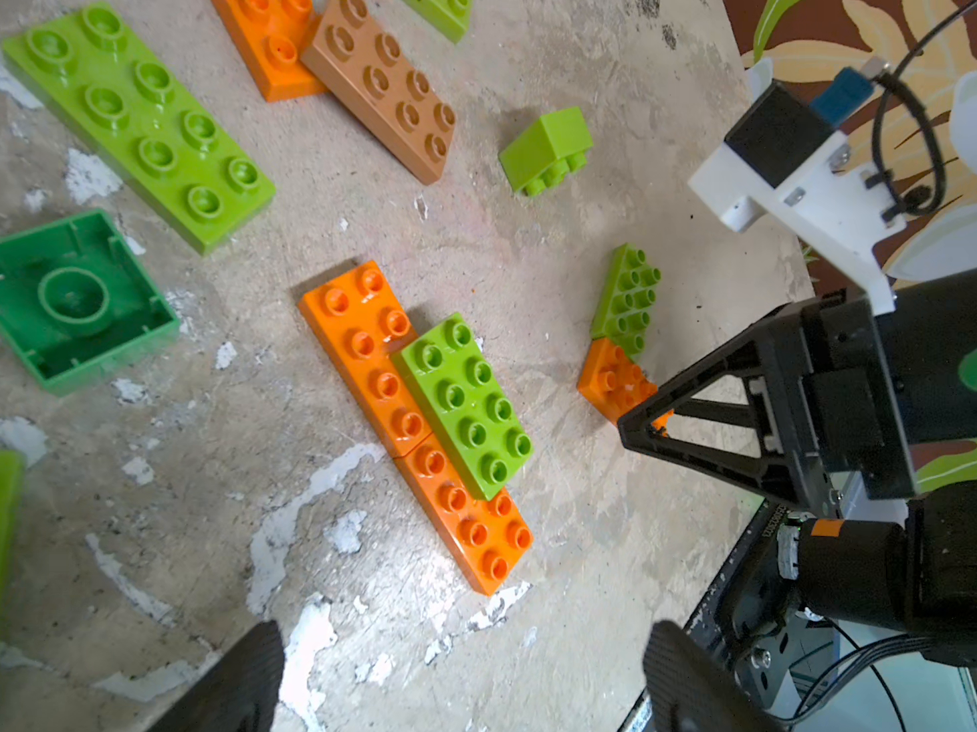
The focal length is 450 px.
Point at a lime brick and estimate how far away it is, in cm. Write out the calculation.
Pixel: (81, 59)
Opposite edges: (100, 154), (178, 81)
Size in the image = sqrt((178 - 100)^2 + (154 - 81)^2) = 107 px
Real size ≈ 3.0 cm
Distance = focal length * real size / size in the image = 450 * 3.0 / 107 = 12.6 cm
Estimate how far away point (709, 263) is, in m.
0.340
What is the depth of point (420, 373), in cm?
16.3
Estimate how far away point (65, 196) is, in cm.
12.7
